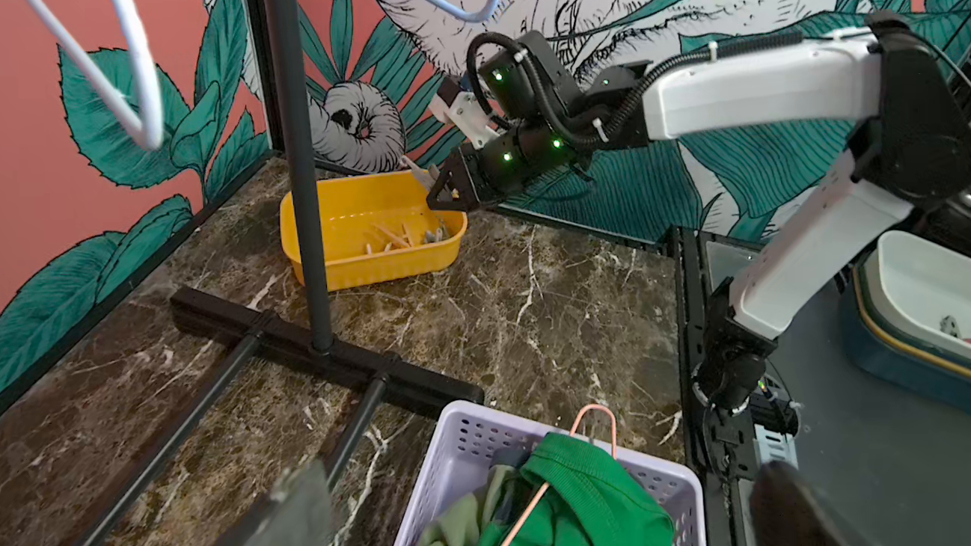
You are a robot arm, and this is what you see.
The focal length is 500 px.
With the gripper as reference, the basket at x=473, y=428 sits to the left.
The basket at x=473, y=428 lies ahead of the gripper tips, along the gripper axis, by twenty-nine centimetres.
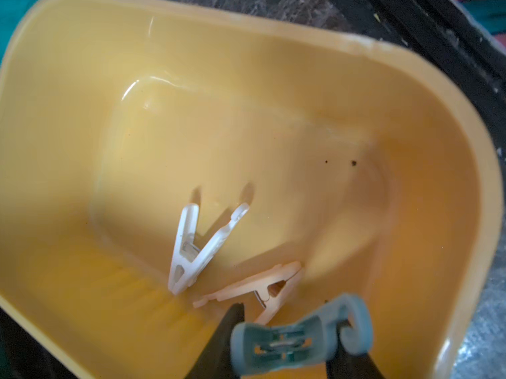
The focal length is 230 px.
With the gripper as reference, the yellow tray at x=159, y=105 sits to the left.
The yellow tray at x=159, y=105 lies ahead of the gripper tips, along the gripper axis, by twelve centimetres.
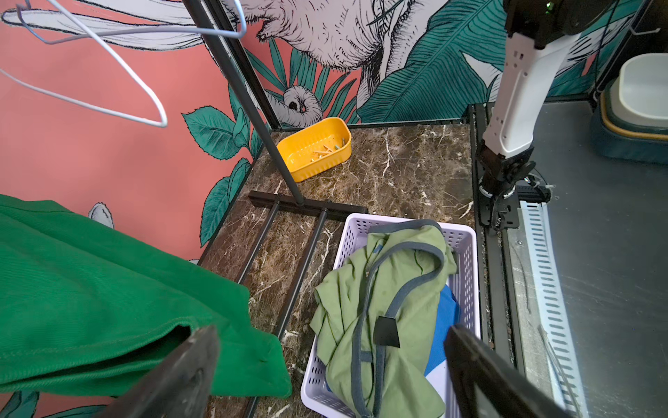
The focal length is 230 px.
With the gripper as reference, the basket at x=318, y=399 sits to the left.
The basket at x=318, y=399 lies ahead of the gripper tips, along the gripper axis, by fourteen centimetres.
